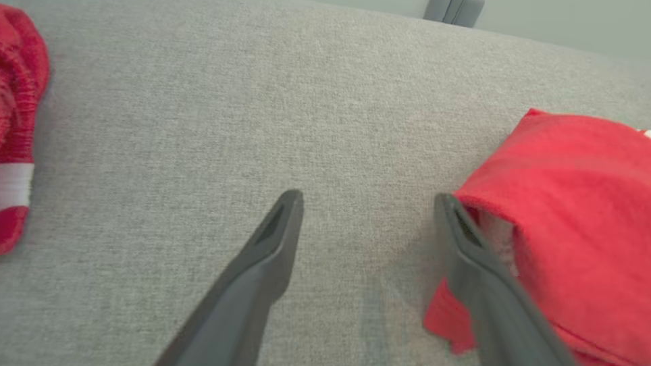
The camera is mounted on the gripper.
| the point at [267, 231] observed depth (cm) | 9.2 |
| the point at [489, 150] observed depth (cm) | 20.8 |
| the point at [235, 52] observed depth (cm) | 22.3 |
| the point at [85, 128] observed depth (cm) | 17.7 |
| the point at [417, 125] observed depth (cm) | 21.0 |
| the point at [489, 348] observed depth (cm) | 6.5 |
